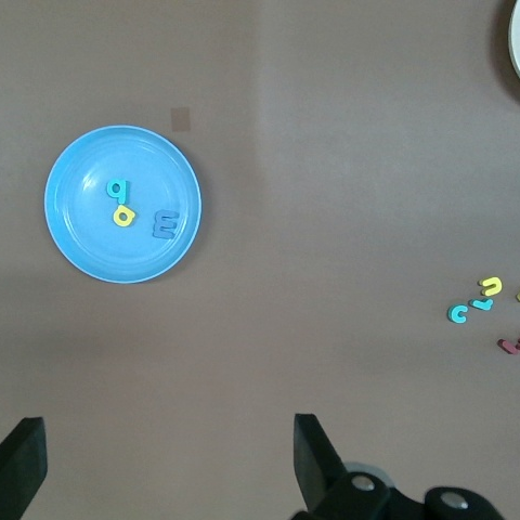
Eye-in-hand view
**Question:** What movement along the gripper's own three axes takes its tips to the blue plate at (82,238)? Give it in centimeters.
**Answer:** 14.3 left, 6.2 up, 39.7 forward

